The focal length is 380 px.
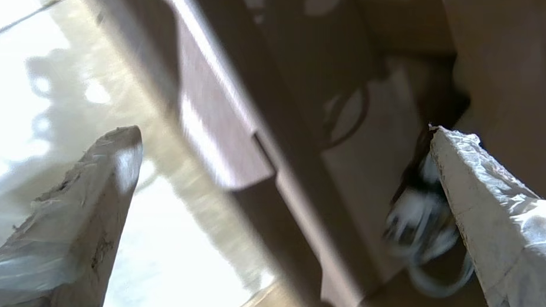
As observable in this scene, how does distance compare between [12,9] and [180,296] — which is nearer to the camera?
[12,9]

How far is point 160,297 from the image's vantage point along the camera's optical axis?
59.4 cm

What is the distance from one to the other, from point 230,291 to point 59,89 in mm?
411

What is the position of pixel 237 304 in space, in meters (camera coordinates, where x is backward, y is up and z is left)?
(-0.648, -0.261, 0.062)

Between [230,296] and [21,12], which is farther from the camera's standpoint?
[230,296]

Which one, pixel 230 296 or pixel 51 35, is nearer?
pixel 51 35

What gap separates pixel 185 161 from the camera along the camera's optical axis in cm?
56.8

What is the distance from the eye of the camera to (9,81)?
453mm

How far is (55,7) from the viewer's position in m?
0.456

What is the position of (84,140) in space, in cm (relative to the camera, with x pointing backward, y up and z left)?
(-50.3, 1.8, 25.6)

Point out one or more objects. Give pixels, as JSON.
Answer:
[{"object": "hair dryer", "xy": [424, 225]}]

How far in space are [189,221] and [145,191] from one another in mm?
83

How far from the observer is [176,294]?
602 mm

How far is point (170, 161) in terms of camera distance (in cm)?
55.6

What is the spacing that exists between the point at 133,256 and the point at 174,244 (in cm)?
6.2

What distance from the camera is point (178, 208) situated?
1.887 feet

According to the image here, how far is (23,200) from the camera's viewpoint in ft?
1.604

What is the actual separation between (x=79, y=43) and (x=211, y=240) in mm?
343
